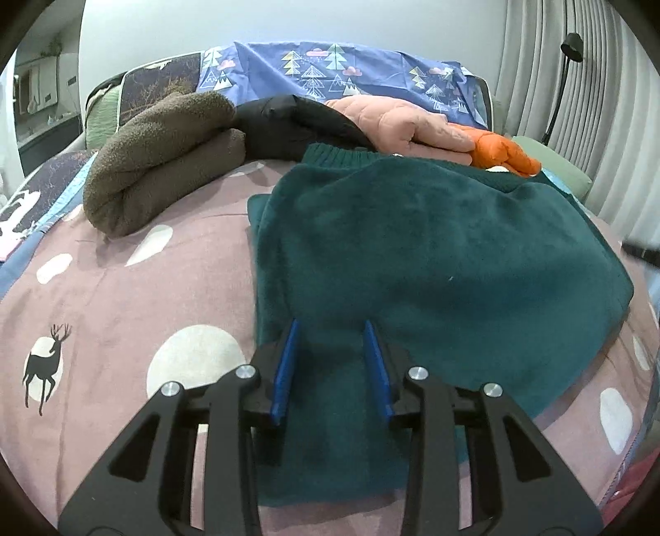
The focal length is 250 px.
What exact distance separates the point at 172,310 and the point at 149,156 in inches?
8.51

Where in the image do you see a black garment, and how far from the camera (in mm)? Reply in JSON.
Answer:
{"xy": [289, 124], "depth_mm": 308}

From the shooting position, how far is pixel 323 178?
163mm

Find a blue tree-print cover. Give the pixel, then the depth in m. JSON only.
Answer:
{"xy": [330, 70], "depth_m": 0.886}

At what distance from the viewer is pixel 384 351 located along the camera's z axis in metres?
0.09

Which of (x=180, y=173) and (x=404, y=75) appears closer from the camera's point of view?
(x=180, y=173)

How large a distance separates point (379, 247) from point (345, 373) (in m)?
0.07

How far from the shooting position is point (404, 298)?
0.12 m

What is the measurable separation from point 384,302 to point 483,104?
5.022 ft

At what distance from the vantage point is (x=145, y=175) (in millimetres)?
248

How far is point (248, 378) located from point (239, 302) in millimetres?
97

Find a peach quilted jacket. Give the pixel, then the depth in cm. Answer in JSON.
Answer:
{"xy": [400, 124], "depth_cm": 33.2}

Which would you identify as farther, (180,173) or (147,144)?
(180,173)

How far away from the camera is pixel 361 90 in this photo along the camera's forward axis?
929mm

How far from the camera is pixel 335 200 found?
15.0 centimetres

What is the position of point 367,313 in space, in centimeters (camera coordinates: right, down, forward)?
(1.8, 2.5, 11.7)

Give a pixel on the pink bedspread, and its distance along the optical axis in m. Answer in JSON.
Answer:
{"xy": [124, 297], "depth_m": 0.163}

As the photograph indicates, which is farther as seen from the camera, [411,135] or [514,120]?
[514,120]

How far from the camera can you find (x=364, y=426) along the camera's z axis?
8.6cm

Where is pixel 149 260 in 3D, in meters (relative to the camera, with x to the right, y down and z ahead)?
(-0.173, 0.000, 0.198)

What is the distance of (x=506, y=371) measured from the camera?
89 millimetres

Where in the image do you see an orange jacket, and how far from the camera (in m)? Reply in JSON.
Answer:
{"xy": [503, 155], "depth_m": 0.385}

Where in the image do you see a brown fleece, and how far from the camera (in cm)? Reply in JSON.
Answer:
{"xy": [165, 153], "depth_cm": 25.0}
